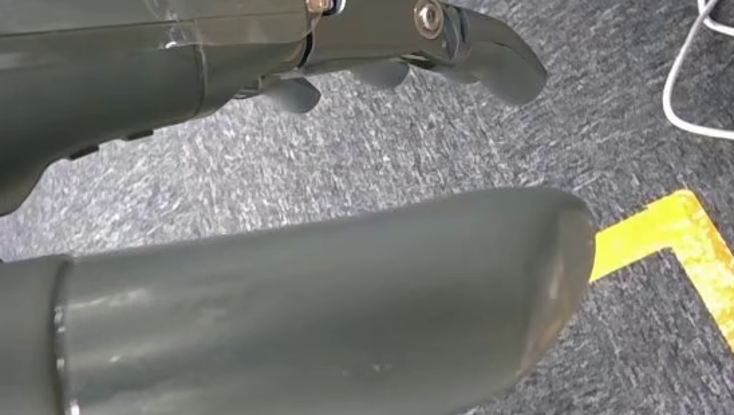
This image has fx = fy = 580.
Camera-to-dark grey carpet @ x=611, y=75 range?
58.5 cm
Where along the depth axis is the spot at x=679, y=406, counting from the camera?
47.7 cm
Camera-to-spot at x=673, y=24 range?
56.4 cm
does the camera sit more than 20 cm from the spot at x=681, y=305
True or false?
true
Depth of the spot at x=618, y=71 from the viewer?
58.2 cm
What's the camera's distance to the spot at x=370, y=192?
69.6 cm
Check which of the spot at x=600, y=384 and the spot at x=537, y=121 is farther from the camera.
the spot at x=537, y=121
